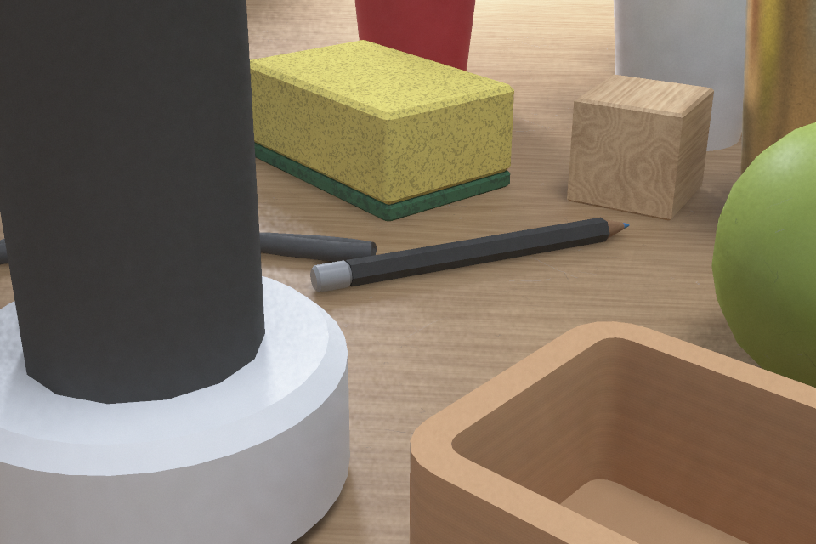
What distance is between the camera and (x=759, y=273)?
0.834 feet

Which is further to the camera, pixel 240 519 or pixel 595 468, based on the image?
pixel 595 468

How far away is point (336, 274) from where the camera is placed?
332mm

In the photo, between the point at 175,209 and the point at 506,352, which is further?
the point at 506,352

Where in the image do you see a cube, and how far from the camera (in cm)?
(639, 145), 38.3 cm

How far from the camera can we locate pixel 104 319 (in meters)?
0.204

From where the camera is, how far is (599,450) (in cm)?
24.0

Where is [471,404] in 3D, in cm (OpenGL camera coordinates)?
(1.2, -2.5, -20.5)

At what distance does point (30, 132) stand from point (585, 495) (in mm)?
136

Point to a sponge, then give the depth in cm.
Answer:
(382, 127), 37.2 cm

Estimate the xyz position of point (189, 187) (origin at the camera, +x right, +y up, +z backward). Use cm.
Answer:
(-4.0, 1.5, -19.9)

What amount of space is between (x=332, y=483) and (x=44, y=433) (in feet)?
0.200

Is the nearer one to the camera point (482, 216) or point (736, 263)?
point (736, 263)

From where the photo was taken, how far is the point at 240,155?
208 millimetres

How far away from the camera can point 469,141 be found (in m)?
0.397

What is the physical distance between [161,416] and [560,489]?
8.6cm

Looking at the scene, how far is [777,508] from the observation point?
0.711 feet

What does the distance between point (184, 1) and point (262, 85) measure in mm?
243

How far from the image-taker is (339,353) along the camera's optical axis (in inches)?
9.24
